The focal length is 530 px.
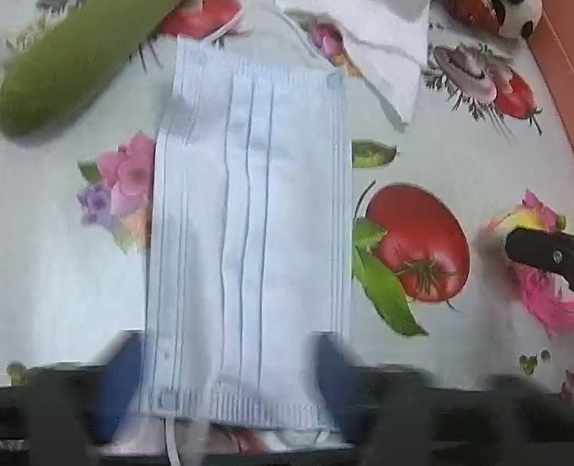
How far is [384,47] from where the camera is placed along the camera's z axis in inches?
12.95

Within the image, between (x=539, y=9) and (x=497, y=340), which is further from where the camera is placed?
(x=539, y=9)

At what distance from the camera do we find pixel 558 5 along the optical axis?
407 millimetres

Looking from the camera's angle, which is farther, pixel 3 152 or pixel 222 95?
pixel 222 95

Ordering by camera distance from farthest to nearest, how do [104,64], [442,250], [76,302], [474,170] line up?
[474,170] → [442,250] → [104,64] → [76,302]

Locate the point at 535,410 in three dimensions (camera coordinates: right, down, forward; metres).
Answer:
(0.046, 0.033, 0.085)

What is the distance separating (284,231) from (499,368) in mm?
140

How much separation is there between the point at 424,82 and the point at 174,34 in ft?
0.57

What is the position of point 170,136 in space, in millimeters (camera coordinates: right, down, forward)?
(-55, -46, 242)

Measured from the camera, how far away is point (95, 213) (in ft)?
0.71

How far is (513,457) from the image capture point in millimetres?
68

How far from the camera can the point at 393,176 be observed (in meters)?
0.29

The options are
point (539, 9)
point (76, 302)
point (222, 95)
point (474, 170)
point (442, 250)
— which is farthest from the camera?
point (539, 9)

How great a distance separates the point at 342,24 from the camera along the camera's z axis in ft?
1.06

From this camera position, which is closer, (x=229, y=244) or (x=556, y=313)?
(x=229, y=244)

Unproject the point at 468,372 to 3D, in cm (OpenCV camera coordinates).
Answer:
(9.5, 7.2, 25.5)

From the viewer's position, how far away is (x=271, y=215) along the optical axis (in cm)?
24.5

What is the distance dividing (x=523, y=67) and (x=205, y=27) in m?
0.29

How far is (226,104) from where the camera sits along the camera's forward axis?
25.7 cm

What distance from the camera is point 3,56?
20.7 centimetres

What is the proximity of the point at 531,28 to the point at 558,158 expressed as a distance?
0.12 metres

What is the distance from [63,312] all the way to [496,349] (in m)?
0.22

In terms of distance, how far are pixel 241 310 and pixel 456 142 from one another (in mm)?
193
